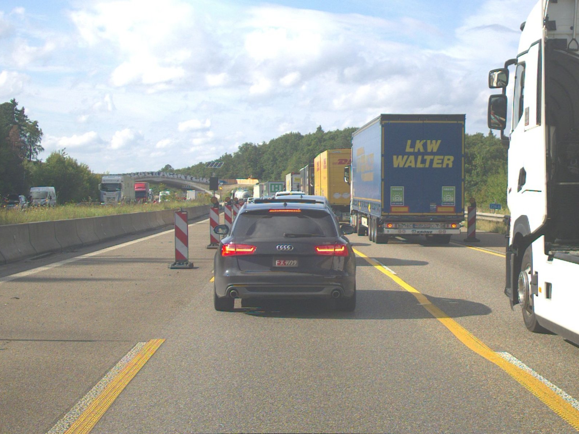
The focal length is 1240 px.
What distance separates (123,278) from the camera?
73.7 feet

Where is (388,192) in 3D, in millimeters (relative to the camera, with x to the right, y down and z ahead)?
(3041, -737, 37906)

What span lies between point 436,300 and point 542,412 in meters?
9.25

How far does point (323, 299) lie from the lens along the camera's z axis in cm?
1552

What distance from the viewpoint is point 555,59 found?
509 inches

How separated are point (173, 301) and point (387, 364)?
708 cm

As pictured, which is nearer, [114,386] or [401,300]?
[114,386]

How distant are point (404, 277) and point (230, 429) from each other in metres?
15.2

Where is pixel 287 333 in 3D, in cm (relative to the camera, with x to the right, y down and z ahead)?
(-2, 128, 1372)

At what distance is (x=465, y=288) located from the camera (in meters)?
20.4

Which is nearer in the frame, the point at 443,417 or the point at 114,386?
the point at 443,417

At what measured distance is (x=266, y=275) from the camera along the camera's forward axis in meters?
15.2

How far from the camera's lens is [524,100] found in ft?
47.8

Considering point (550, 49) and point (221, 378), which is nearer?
point (221, 378)

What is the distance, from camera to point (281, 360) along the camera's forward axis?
11452 millimetres

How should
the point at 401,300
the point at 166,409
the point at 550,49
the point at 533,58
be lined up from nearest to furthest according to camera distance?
the point at 166,409, the point at 550,49, the point at 533,58, the point at 401,300

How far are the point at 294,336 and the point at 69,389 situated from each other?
420 centimetres

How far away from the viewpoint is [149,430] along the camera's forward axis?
8.05 meters

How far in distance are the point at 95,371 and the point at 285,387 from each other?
1.84 m

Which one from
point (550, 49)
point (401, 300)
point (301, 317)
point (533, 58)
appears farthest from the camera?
point (401, 300)

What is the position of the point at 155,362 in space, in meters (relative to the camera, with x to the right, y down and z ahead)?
(-1.23, 1.32, 11.34)

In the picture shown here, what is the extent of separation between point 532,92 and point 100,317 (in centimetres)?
592

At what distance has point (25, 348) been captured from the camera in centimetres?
1233
